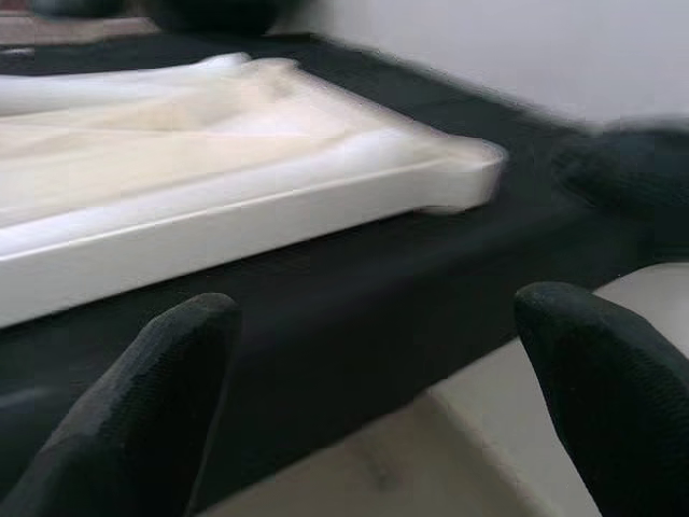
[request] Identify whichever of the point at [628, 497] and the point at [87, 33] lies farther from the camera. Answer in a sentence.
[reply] Between the point at [628, 497] and the point at [87, 33], the one lying at greater depth is the point at [87, 33].
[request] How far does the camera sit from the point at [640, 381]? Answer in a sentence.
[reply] The estimated depth of the point at [640, 381] from the camera is 2.6 in.
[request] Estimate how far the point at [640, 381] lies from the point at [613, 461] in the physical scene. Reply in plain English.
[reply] Straight-line distance, the point at [613, 461] to the point at [640, 381]: 0.6 in.
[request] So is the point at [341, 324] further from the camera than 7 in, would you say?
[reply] yes
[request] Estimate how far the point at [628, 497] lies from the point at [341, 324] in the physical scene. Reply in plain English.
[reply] Straight-line distance, the point at [341, 324] to the point at [628, 497]: 8.3 in.
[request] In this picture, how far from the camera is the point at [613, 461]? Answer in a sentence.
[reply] Along the camera's viewing axis, the point at [613, 461] is 2.7 in out.
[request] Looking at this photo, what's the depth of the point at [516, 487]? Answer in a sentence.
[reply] The photo places the point at [516, 487] at a depth of 31.2 in.
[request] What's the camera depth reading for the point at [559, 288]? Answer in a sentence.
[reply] Looking through the camera, the point at [559, 288] is about 3.5 in away.
